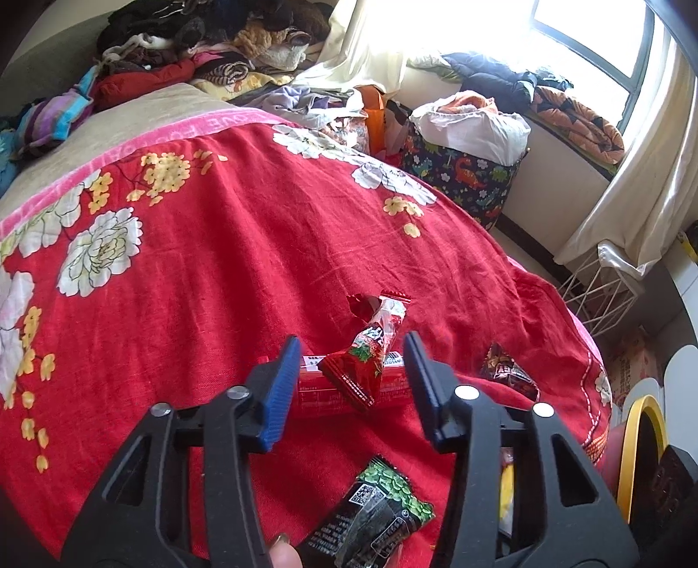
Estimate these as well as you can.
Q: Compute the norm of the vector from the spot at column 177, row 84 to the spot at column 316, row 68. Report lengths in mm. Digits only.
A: 733
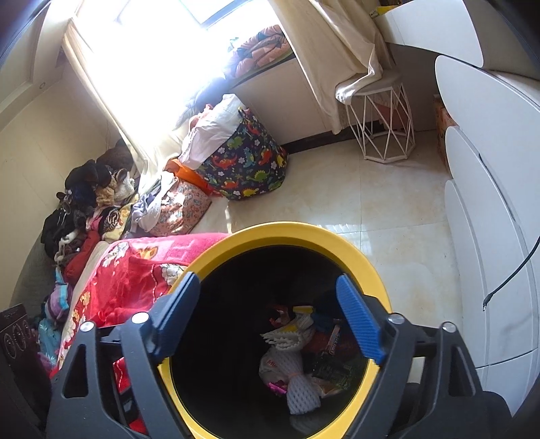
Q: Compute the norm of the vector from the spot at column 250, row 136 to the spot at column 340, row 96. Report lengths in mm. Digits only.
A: 548
